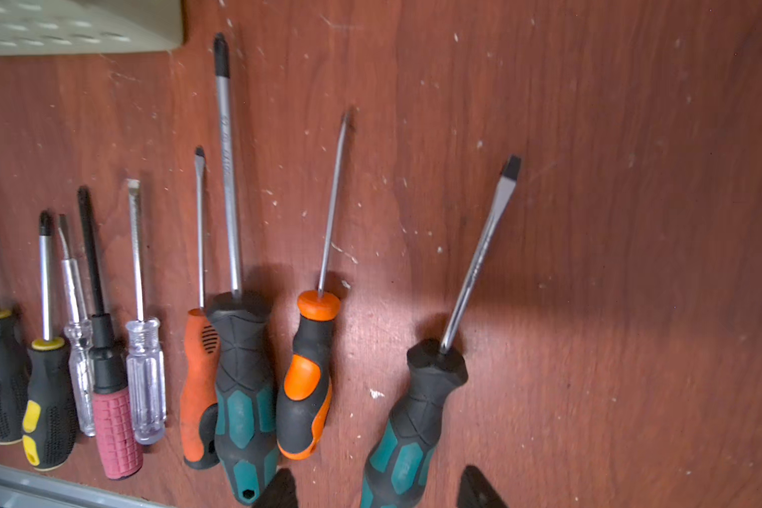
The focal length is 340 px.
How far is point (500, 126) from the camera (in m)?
0.13
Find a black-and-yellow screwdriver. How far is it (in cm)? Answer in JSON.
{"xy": [50, 423], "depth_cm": 21.2}
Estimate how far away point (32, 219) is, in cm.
18.8
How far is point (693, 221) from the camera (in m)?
0.13
